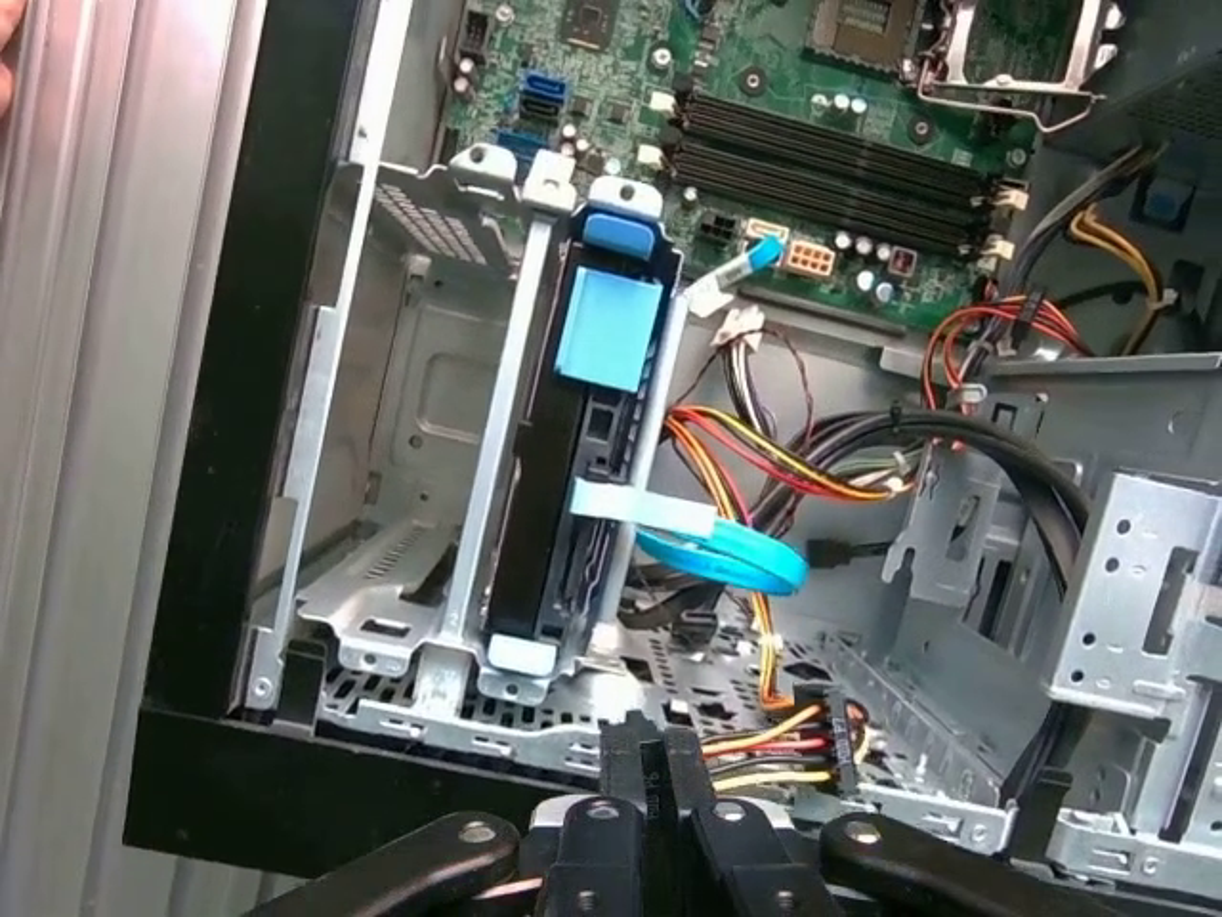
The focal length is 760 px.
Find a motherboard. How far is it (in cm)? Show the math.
Position in the image: (774, 119)
Edge pixels: (452, 84), (1021, 179)
Apparent span = sqrt((1021 - 452)^2 + (179 - 84)^2) = 577 px
Real span: about 24.5 cm
Distance from the camera = focal length * real span / apparent span = 760 * 24.5 / 577 = 32.3 cm
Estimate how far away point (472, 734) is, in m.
0.181
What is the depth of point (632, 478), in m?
0.196
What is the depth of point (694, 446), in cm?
28.6
